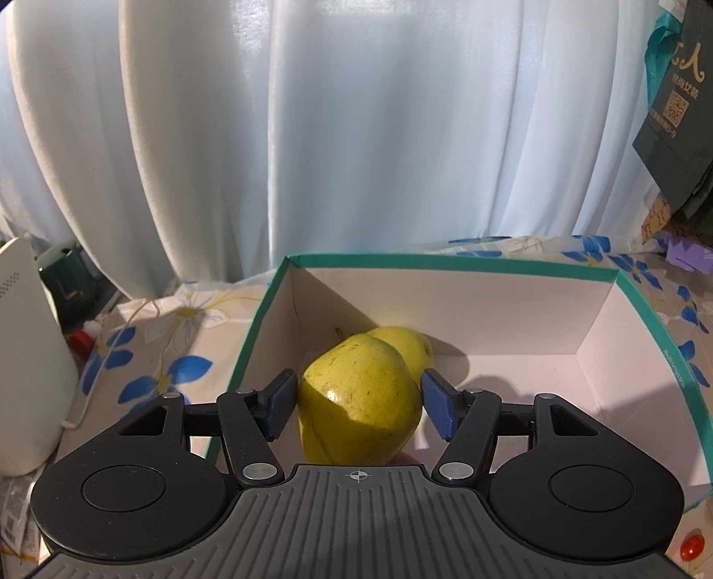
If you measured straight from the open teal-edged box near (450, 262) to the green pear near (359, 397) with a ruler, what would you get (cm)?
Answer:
15cm
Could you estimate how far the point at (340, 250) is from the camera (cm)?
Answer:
44cm
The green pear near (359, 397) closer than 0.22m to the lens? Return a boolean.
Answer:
true
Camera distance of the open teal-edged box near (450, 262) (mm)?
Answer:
237mm
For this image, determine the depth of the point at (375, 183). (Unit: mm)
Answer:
392mm
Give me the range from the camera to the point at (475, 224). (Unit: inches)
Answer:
19in
